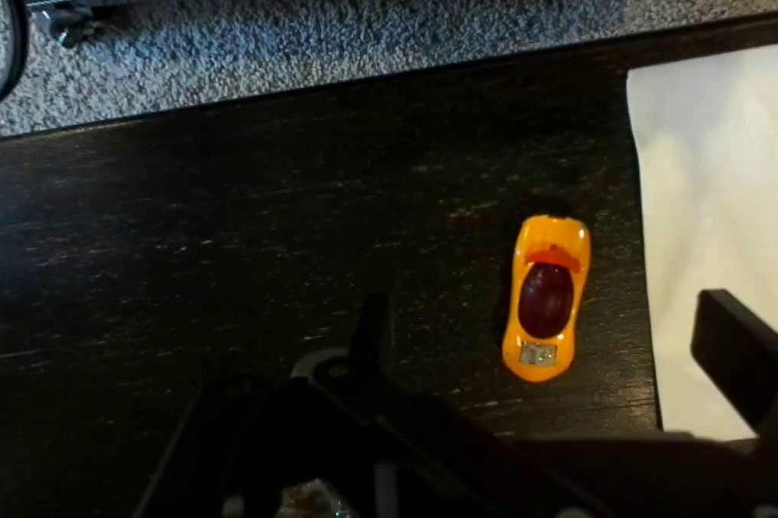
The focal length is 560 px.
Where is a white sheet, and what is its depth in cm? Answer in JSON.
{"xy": [773, 195], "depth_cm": 23.2}
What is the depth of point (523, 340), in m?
0.23
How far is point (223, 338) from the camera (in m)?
0.26
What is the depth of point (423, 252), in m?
0.25
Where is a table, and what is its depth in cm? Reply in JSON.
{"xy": [252, 219], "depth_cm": 25.1}
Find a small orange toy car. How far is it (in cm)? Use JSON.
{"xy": [547, 303], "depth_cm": 22.7}
